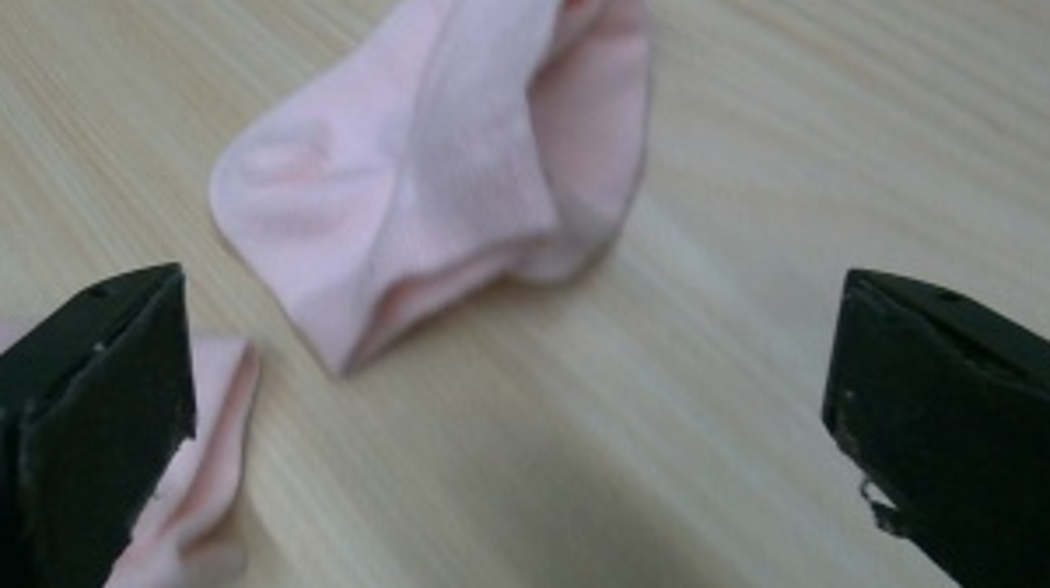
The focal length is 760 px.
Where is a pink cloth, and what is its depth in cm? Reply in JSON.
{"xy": [439, 176], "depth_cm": 15.4}
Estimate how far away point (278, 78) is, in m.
0.21
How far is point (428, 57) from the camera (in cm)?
19.1
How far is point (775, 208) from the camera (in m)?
0.17
